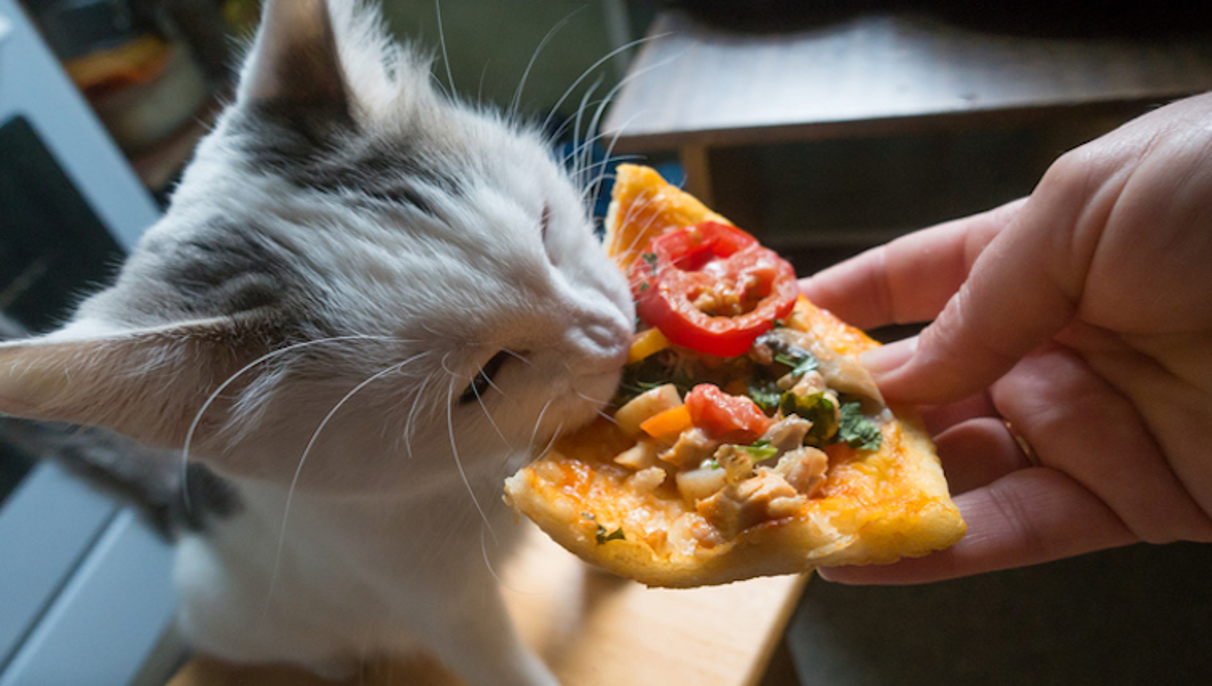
**Wider than 0.2 meters? I mean the slice of pizza @ <732, 423>.**
No

**Check which of the tomato slice @ <712, 287> and the chicken chunk @ <751, 503> is farther from the camera.**
The tomato slice

**Do you know how wide the tomato slice @ <712, 287> is? In m, please. No need to be exact.**
0.05 meters

